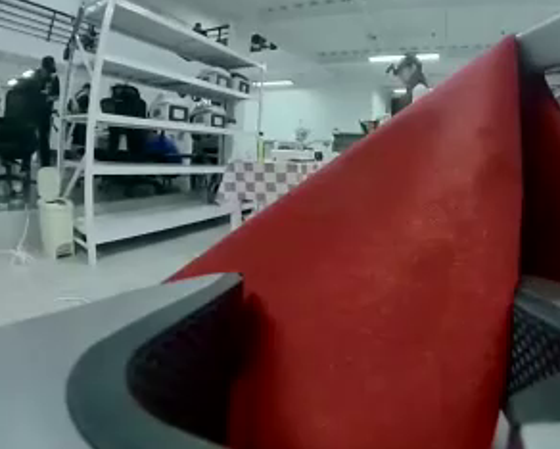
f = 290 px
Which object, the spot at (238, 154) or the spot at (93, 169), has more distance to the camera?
spot at (238, 154)
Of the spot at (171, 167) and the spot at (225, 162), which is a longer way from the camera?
spot at (225, 162)
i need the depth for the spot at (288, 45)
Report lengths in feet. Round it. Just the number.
15
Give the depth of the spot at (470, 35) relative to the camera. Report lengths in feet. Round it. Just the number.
11
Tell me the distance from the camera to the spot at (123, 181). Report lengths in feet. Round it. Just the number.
11
